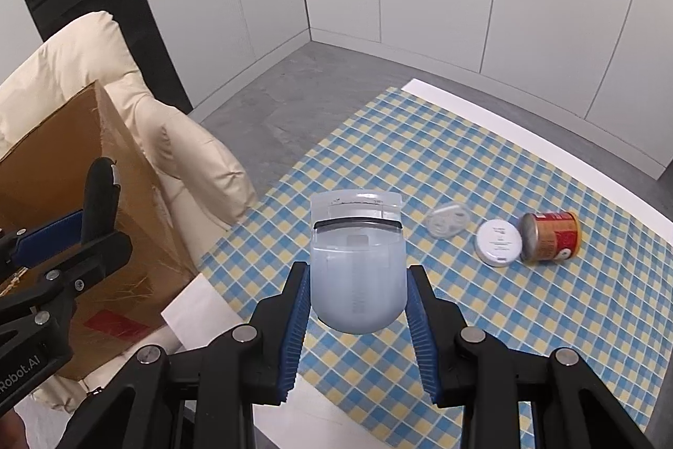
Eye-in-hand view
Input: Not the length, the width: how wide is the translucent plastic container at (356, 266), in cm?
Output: 3.6 centimeters.
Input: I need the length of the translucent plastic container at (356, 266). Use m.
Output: 0.056 meters.
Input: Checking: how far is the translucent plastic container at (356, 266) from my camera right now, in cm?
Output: 11.4 centimeters.
